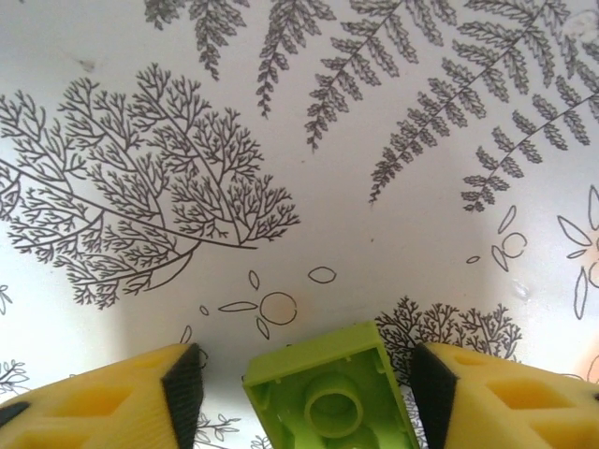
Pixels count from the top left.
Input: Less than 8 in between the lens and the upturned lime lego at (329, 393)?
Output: yes
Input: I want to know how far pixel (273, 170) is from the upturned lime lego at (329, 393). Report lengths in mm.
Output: around 52 mm
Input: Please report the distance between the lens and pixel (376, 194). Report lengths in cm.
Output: around 8.3 cm
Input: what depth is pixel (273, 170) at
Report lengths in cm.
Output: around 8.2 cm
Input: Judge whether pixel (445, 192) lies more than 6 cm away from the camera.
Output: yes
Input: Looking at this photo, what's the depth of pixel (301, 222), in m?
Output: around 0.084 m
